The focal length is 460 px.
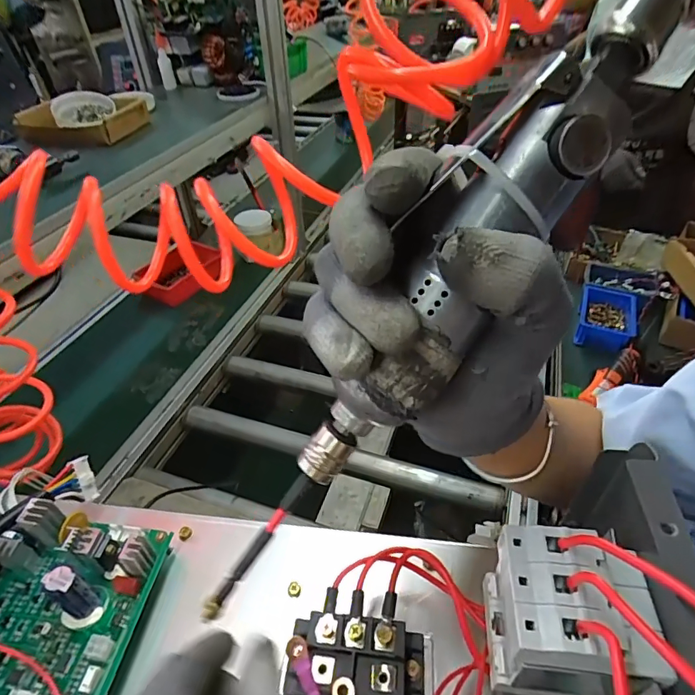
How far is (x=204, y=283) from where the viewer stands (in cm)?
32.4

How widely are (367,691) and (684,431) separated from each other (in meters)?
0.23

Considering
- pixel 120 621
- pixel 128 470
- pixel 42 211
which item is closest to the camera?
pixel 120 621

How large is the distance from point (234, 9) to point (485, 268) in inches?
44.75

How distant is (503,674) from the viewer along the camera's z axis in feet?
0.75

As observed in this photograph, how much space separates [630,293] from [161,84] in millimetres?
1152

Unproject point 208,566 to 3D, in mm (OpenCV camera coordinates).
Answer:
(-101, 159, 332)

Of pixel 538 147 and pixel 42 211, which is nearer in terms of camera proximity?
pixel 538 147

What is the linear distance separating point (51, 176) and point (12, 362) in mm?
515

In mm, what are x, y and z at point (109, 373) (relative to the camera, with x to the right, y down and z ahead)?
(-469, 52, 897)

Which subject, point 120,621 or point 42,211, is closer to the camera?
point 120,621

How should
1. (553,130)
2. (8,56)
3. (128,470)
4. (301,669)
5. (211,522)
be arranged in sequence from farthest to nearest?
(8,56), (128,470), (211,522), (301,669), (553,130)

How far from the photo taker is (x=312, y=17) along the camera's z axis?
195.9 cm

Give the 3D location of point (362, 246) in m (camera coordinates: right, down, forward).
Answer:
(0.005, -0.033, 0.147)

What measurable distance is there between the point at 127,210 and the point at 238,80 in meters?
0.53

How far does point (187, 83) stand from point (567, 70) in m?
1.17

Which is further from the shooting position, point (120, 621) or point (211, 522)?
point (211, 522)

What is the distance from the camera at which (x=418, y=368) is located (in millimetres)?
167

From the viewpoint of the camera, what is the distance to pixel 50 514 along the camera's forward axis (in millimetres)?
302

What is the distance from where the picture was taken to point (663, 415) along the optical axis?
0.27 meters

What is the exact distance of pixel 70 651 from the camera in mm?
272

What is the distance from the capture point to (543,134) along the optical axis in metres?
0.15

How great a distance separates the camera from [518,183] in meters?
0.15
